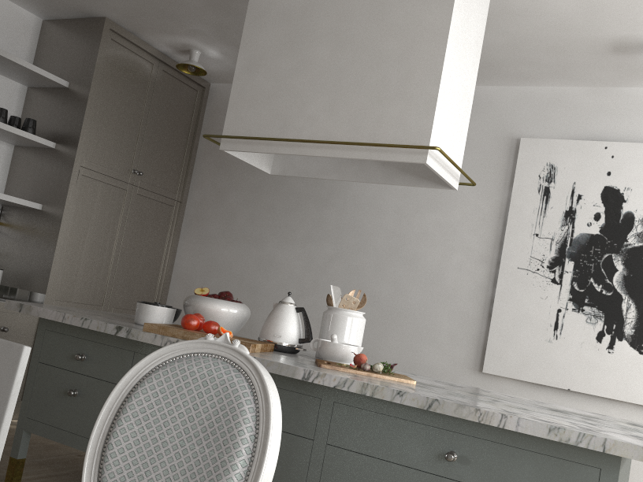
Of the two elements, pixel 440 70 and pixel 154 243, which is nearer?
pixel 440 70

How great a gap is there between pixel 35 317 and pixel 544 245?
2.84m

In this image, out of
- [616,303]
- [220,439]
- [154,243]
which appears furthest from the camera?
[154,243]

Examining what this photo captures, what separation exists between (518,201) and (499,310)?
61 centimetres

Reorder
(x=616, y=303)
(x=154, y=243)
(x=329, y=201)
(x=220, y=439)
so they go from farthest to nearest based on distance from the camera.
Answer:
1. (x=154, y=243)
2. (x=329, y=201)
3. (x=616, y=303)
4. (x=220, y=439)

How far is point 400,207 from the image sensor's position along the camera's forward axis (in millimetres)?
4206

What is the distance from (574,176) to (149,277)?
2.76 m

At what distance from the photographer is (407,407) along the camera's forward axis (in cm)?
206

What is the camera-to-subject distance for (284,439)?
87.4 inches

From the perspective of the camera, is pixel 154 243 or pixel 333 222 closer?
pixel 333 222

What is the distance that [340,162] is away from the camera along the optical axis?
3068 mm

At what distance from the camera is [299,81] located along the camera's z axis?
9.08ft

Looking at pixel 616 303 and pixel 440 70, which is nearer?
pixel 440 70

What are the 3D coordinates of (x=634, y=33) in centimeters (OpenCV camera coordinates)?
(139, -92, 314)

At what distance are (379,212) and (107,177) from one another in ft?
5.51

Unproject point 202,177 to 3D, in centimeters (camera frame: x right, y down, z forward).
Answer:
(-84, -45, 492)

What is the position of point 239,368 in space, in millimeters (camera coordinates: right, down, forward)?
(-139, 217, 1177)

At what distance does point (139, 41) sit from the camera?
14.3ft

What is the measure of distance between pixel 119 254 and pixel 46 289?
0.60 metres

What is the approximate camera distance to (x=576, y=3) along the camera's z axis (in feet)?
9.76

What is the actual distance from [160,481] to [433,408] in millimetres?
995

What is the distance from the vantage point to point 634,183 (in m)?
3.61

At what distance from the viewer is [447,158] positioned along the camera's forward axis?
249 centimetres
